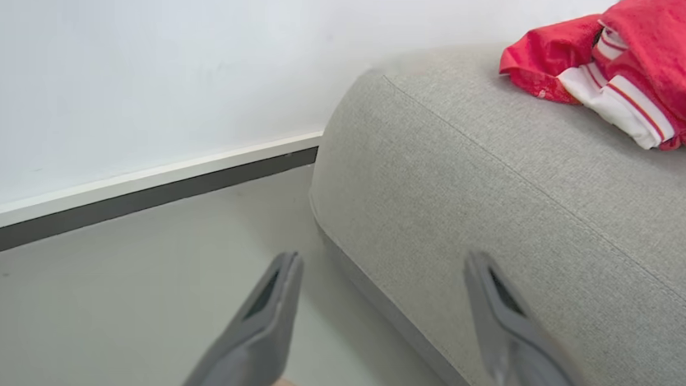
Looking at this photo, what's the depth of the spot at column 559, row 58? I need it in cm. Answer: 43.5
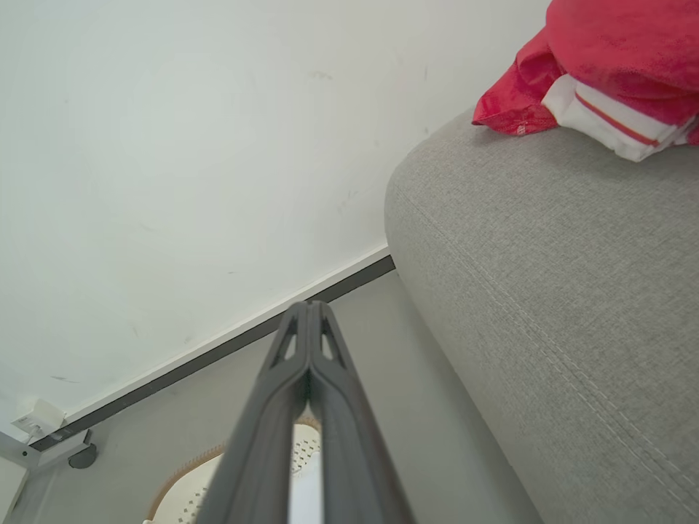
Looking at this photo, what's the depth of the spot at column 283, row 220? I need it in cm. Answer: 72.4
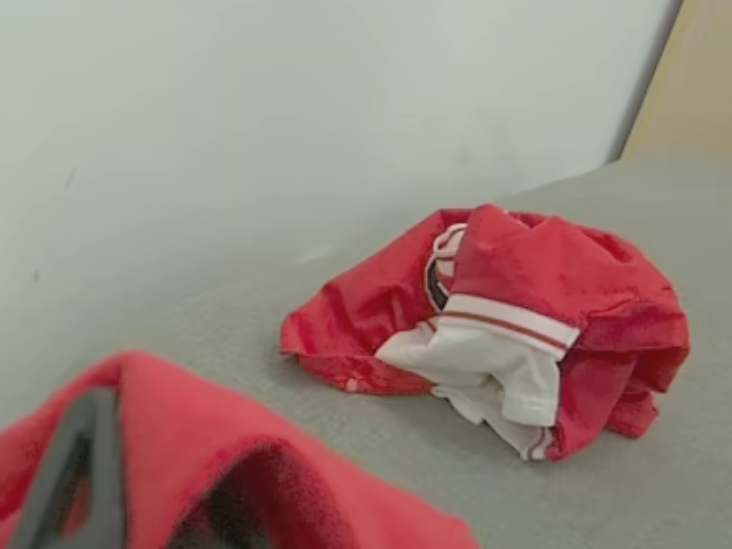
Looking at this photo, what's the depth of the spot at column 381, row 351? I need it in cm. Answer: 61.8
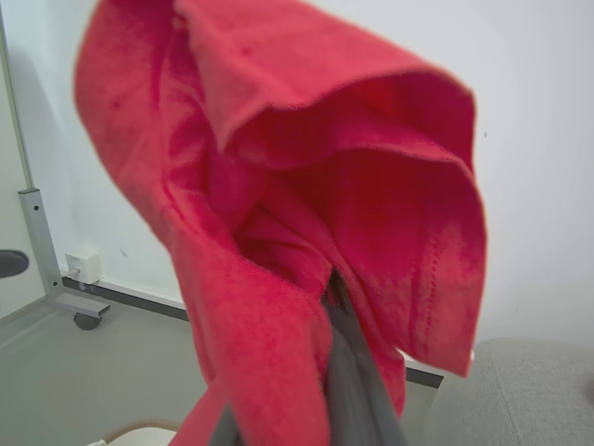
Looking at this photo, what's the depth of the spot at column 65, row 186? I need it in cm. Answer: 91.8
